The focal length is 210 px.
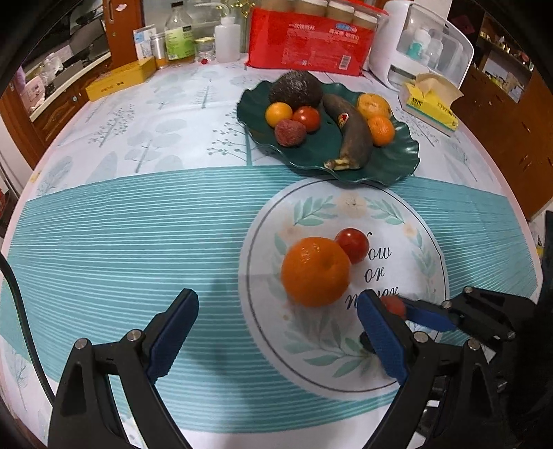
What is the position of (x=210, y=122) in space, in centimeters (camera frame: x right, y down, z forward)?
(-8.4, -14.4, 23.6)

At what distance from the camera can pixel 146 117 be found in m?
0.24

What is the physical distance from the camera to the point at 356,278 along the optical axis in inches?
6.12

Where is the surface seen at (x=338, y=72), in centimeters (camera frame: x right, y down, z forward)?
(15.0, -38.4, 37.9)

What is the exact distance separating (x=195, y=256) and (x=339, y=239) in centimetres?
10.8

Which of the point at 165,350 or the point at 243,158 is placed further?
the point at 243,158

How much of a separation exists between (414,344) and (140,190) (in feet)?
0.78

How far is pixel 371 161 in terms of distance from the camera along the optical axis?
0.22m

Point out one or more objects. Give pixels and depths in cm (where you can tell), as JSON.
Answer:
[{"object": "red package", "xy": [311, 41]}, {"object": "white appliance", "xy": [415, 45]}, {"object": "dark green leaf-shaped plate", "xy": [387, 166], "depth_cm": 20.9}, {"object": "red tomato", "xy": [353, 244], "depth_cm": 14.5}, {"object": "yellow tissue box", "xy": [432, 104], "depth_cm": 28.3}]

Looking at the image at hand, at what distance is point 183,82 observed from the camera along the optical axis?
30.9 centimetres

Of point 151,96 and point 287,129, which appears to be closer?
point 287,129

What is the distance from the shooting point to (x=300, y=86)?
206 mm

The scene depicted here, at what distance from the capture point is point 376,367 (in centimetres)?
12.3

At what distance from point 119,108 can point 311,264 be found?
17.02 inches

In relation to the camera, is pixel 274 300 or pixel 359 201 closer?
pixel 274 300

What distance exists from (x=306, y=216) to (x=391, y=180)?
94 millimetres

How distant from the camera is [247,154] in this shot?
8.25 inches

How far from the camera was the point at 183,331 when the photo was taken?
88 millimetres
